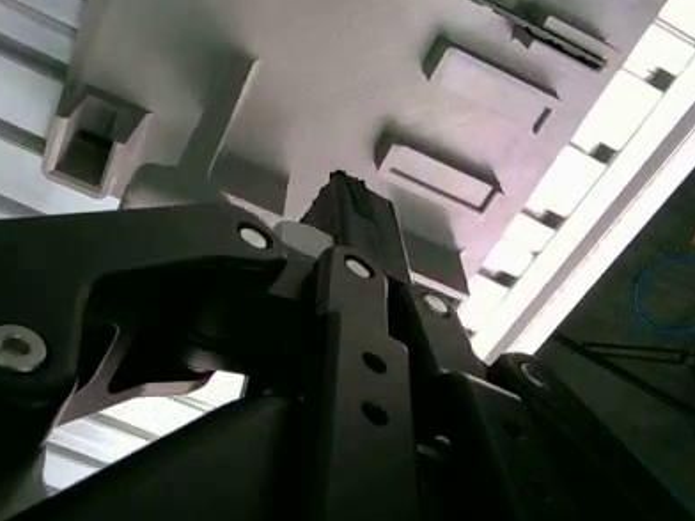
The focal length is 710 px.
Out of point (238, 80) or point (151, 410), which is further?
point (151, 410)

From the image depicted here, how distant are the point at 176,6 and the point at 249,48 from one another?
0.035m

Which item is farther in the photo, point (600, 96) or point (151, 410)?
point (151, 410)

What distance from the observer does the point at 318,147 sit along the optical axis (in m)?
0.323

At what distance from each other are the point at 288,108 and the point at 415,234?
3.46 inches

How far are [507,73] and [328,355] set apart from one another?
233 mm

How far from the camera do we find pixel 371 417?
89 millimetres

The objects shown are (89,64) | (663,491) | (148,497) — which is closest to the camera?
(148,497)

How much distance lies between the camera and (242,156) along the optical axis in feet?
1.063

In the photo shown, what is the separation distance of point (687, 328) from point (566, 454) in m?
1.431

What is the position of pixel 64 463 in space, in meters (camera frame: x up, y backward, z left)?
(-0.131, -0.440, 0.183)

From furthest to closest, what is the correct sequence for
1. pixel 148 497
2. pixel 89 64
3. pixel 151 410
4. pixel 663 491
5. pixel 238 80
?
1. pixel 151 410
2. pixel 89 64
3. pixel 238 80
4. pixel 663 491
5. pixel 148 497

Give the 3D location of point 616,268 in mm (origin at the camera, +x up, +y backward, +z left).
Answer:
(-15, -1330, -494)

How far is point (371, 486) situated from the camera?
0.247 feet

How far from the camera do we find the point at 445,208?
0.341 meters

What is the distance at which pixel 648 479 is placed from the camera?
4.35 inches

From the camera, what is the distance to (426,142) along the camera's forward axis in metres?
0.323

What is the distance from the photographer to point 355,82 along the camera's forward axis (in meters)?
0.308

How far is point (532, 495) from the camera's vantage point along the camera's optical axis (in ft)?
0.278

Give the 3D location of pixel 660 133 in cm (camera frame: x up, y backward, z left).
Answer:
(5.8, -33.1, -14.3)

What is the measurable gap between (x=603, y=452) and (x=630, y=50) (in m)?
0.240

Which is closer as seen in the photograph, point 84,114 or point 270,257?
point 270,257

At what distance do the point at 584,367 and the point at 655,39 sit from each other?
46.64 inches
